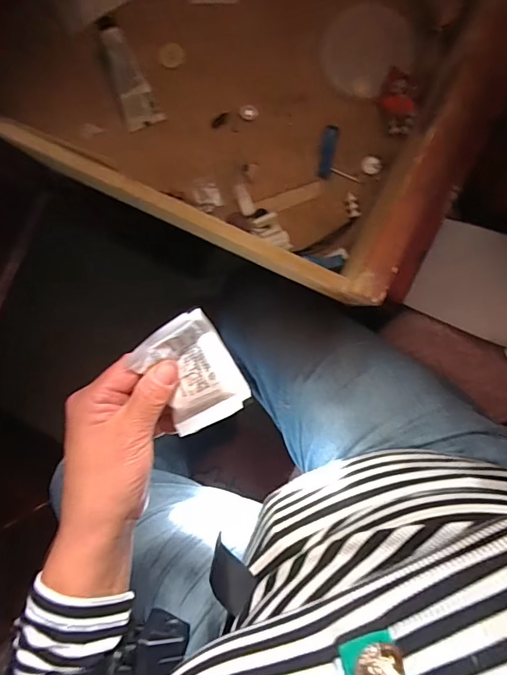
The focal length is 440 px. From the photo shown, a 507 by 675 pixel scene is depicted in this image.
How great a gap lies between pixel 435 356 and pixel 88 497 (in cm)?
38.4

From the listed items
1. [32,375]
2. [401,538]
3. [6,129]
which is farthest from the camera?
[32,375]

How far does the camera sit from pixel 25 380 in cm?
62.9

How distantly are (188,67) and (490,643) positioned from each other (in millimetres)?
493

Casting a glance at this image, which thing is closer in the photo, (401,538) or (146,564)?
(401,538)

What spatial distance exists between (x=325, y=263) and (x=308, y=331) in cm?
9.0

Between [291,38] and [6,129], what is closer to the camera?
[6,129]

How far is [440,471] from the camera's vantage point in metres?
0.339

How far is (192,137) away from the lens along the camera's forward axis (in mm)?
444

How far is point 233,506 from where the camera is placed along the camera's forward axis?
540 mm

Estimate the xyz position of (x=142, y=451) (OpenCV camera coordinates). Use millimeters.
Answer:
(-68, 70, 273)

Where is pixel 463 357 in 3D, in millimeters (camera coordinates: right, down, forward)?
(228, 22, 480)

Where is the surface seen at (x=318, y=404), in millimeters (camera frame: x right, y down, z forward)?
(66, 68, 447)

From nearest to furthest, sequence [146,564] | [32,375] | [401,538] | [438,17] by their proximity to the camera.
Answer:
1. [401,538]
2. [438,17]
3. [146,564]
4. [32,375]

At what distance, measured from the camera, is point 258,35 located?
439 mm

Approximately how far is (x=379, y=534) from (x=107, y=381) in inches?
7.34

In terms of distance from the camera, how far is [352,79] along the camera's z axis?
42.9 cm

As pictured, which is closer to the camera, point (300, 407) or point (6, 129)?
point (6, 129)

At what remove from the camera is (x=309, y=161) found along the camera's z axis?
1.440ft

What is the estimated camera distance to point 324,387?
444 mm

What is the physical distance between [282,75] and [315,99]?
0.041 meters

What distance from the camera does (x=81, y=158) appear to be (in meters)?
0.354

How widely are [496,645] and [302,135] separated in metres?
0.423
